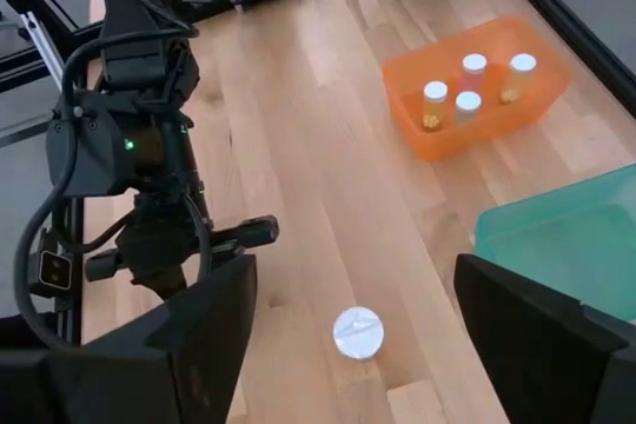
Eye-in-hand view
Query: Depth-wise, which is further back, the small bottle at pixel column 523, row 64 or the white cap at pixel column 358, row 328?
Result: The small bottle.
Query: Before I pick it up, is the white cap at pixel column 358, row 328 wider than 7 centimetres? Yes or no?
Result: No.
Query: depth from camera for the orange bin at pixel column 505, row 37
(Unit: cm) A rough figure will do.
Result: 49 centimetres.
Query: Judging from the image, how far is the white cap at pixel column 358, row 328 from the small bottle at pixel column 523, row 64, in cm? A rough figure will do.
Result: 36 centimetres.
